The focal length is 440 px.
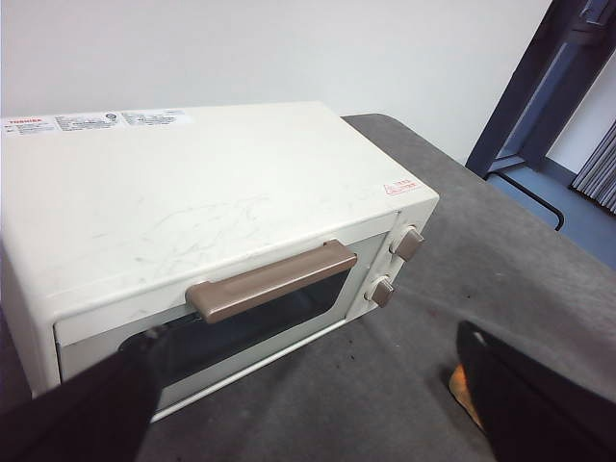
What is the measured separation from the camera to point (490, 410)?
0.100m

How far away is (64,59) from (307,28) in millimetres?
414

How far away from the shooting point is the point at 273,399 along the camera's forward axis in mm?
442

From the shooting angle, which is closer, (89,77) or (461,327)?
(461,327)

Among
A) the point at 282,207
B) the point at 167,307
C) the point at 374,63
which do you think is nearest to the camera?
the point at 167,307

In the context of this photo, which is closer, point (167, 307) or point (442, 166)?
point (167, 307)

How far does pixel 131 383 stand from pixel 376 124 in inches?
41.56

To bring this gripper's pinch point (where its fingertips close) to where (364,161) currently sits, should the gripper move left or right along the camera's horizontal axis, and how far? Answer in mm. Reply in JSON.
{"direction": "right", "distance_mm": 50}

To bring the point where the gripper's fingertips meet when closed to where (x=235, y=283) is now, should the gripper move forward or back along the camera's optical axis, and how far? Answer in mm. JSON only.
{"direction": "forward", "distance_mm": 170}

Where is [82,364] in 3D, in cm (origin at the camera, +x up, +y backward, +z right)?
(-8.1, -26.6, -14.1)

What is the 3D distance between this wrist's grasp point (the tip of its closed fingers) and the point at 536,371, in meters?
0.056

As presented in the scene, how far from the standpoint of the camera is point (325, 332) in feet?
1.636

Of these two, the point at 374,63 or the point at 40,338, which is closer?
the point at 40,338

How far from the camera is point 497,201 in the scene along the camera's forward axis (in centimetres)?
94.0

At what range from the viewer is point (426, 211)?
444 millimetres

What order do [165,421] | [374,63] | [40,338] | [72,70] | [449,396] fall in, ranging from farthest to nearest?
[374,63] > [72,70] > [449,396] > [165,421] > [40,338]

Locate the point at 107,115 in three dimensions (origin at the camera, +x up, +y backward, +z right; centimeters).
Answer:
(10.2, -38.6, -18.3)

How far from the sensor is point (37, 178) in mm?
299

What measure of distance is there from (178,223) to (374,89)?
0.866 m

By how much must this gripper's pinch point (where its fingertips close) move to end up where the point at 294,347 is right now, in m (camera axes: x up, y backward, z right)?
(-0.096, -0.347, -0.024)

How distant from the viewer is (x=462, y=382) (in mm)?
509

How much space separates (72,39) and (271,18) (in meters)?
0.313

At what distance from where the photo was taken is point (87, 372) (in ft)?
0.303

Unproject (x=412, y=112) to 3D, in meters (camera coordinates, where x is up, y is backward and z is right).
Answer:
(0.339, -1.244, 0.276)

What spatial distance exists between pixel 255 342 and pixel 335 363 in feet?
0.427

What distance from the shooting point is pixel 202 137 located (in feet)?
1.320

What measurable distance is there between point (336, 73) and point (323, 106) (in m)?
0.441
